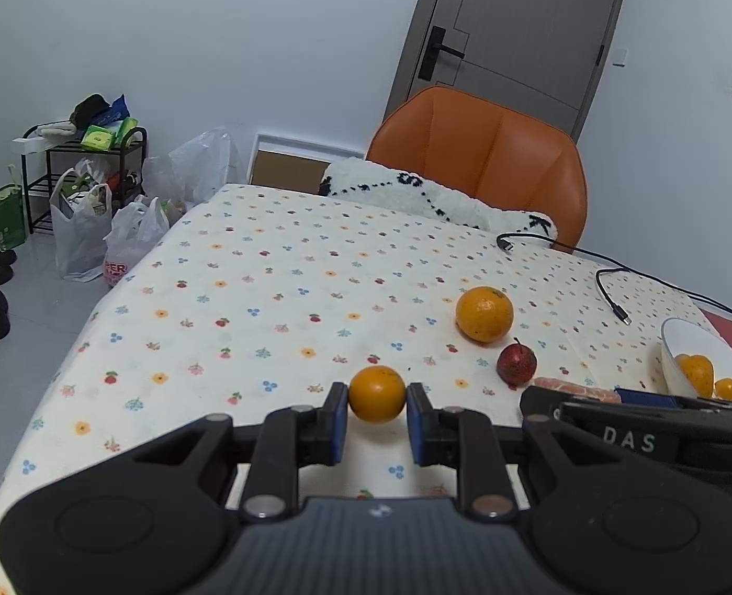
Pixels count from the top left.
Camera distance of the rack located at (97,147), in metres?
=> Somewhere near 1.172 metres.
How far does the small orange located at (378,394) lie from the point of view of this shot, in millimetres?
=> Maybe 144 millimetres.
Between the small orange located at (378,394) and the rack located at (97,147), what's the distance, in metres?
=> Straight line: 1.601 metres.
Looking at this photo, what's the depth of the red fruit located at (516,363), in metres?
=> Its depth is about 0.217 metres.
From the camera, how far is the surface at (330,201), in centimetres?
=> Roughly 39.9 centimetres from the viewpoint.
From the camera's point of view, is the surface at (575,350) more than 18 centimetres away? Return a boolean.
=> true
